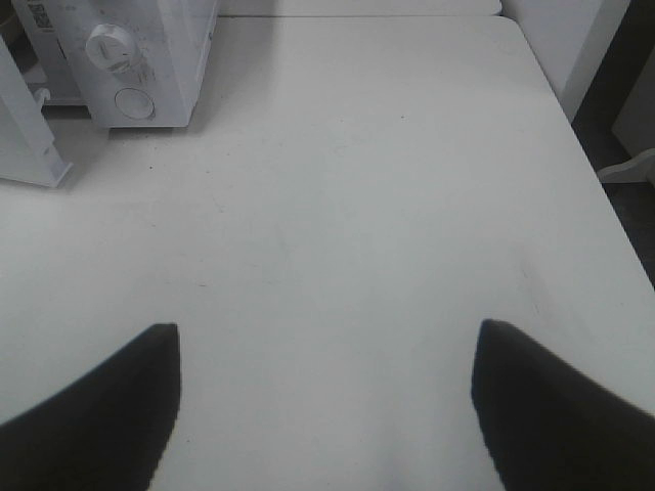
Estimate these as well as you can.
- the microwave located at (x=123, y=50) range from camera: 42.7 centimeters.
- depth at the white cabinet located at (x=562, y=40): 55.8 centimeters.
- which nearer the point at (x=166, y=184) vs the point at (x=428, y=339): The point at (x=428, y=339).
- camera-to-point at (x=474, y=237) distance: 43.0 centimeters.
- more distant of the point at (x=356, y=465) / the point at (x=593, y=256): The point at (x=593, y=256).
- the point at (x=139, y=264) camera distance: 41.5 centimeters.
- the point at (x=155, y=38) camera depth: 43.6 centimeters.
